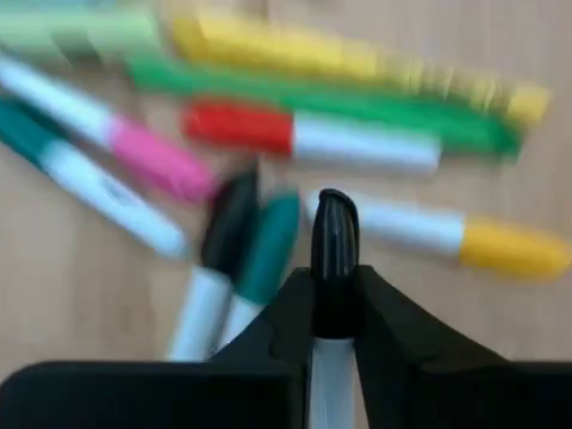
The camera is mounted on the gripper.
(1) need width of the black cap at [336, 222]
Use m. A rough figure will do. Return JSON.
Solution: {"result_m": 0.01}
(2) Determine the length of the black cap at [336, 222]. Use m. A rough figure will do. Return JSON.
Solution: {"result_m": 0.03}
(3) Checking: how far is the yellow marker at [219, 39] from the black cap at [336, 222] (m)? A rough figure will do. Return JSON.
Solution: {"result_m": 0.08}
